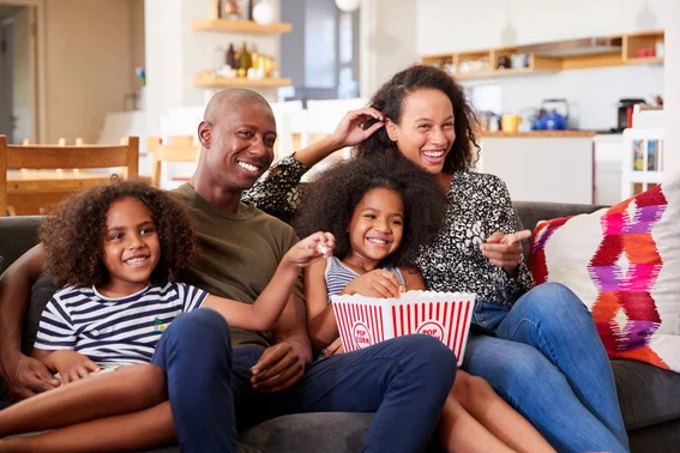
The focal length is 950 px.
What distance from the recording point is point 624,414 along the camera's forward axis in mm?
2169

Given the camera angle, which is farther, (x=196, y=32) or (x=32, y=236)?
(x=196, y=32)

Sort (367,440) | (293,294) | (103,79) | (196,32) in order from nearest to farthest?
(367,440) < (293,294) < (196,32) < (103,79)

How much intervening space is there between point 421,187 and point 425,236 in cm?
12

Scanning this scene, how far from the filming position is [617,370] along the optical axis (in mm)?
2247

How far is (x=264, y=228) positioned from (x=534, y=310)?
2.14 ft

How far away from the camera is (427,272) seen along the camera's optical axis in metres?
2.29

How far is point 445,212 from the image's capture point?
7.61 feet

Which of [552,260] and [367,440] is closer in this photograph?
[367,440]

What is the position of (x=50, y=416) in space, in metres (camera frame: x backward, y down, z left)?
(-1.62, 0.33, 0.49)

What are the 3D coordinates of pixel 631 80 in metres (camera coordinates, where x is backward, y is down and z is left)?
(-7.96, -1.23, -2.46)

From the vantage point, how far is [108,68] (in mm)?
10474

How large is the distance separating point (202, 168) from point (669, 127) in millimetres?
2803

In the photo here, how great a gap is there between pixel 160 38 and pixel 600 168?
12.1 feet

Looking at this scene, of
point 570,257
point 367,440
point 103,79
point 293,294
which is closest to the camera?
point 367,440

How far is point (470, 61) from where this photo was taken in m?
9.26

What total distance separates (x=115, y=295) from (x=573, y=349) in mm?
958

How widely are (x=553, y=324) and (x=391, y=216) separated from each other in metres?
0.44

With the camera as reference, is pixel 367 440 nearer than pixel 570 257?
Yes

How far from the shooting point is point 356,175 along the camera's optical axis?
2277 mm

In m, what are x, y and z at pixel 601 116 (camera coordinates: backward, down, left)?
(-8.21, -0.95, -2.27)

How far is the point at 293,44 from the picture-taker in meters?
10.7

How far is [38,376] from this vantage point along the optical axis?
183 cm
